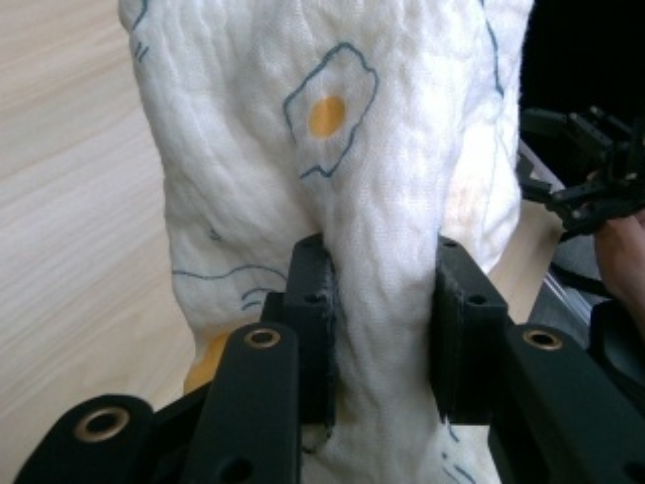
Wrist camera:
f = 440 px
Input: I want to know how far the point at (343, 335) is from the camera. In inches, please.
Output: Roughly 3.5 in.
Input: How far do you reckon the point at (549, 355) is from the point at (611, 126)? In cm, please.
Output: That's roughly 43.3 cm.
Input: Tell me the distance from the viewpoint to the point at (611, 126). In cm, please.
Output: Estimated at 40.3 cm.
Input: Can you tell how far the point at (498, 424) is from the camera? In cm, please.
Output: 7.5 cm from the camera.
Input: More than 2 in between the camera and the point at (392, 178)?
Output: yes
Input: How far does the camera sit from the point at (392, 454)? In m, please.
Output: It's about 0.090 m away.
